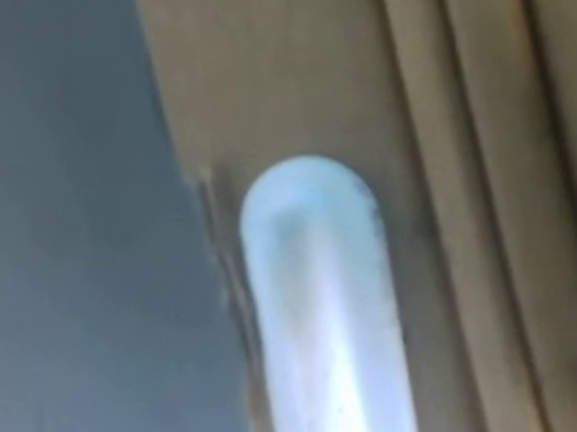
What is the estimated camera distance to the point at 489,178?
0.135 meters

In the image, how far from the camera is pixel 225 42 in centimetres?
14.1

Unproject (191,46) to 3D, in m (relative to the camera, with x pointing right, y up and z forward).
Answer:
(-0.011, 0.019, 0.142)

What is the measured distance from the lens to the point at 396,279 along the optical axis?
0.140 meters

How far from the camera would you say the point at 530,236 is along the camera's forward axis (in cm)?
13.5

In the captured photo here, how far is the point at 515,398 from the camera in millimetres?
138

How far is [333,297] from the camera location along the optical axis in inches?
5.41

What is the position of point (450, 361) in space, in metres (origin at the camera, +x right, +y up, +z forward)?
(0.017, -0.015, 0.140)

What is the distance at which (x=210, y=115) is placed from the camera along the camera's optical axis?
0.143 metres

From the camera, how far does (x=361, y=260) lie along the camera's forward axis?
0.452 ft

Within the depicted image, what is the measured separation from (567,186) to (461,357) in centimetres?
2.1

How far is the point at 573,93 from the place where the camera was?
0.428 feet

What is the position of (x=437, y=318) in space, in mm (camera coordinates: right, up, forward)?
(16, -11, 139)
